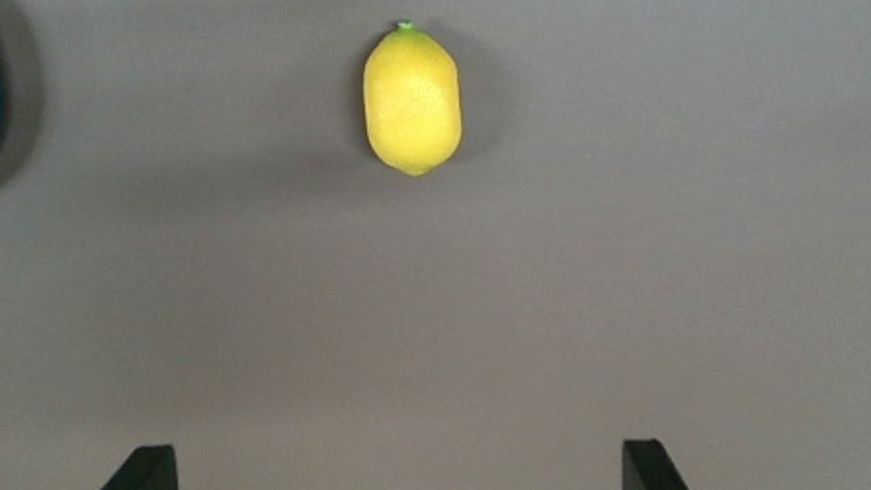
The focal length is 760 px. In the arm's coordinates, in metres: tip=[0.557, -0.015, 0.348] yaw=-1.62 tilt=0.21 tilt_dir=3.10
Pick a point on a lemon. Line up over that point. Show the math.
Lemon: at (411, 71)
Where the gripper would land: (426, 121)
Gap right in the image ≈ -0.008 m
Gap up in the image ≈ 0.028 m
Image right, in the arm's axes = (cos(yaw), sin(yaw)) = (cos(-1.62), sin(-1.62)) = (-0.049, -0.999)
Image up, in the arm's axes = (-sin(yaw), cos(yaw)) = (0.999, -0.049)
Move = gap right × image right + gap up × image up = -0.008 × (-0.049, -0.999) + 0.028 × (0.999, -0.049) = (0.028, 0.007) m
New position = tip + move = (0.557, -0.015) + (0.028, 0.007) = (0.585, -0.008) m
Distance to move = √(0.028² + 0.007²) = 0.029 m
Already lined up (within 0.02 m)? 0.029 ≥ 0.02, so no
